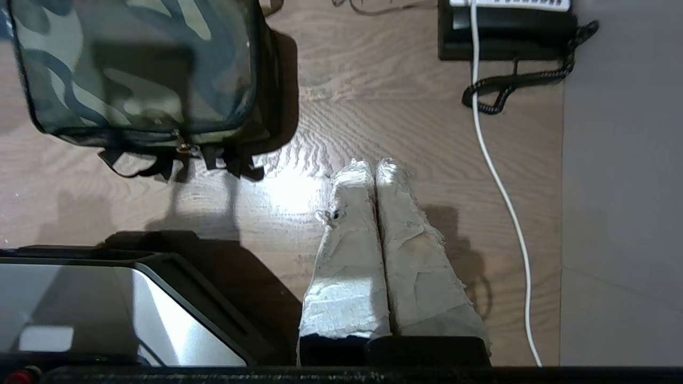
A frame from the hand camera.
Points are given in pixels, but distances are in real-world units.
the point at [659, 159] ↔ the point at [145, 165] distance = 30.1 inches
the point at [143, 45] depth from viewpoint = 17.1 inches
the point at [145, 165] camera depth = 24.3 inches
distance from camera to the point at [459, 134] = 23.9 inches
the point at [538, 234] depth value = 24.0 inches
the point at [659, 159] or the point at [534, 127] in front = The point at [659, 159]
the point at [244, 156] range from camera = 24.2 inches
